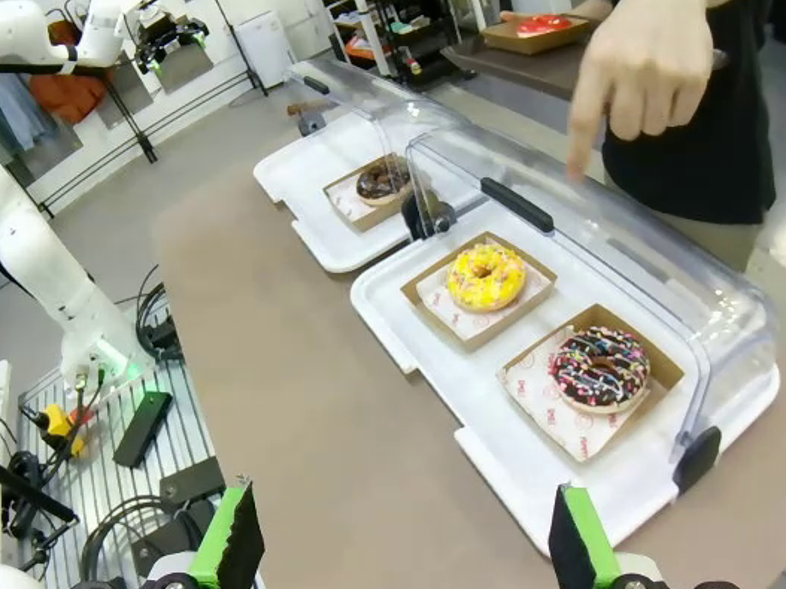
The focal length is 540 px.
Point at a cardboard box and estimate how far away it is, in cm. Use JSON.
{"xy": [516, 310], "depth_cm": 59.2}
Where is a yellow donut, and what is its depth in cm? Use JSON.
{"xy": [486, 273], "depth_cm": 63.7}
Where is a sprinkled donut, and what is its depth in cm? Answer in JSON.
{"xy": [600, 370], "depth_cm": 48.5}
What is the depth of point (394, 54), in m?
3.030
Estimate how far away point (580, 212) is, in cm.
41.9
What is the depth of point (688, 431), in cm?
37.7
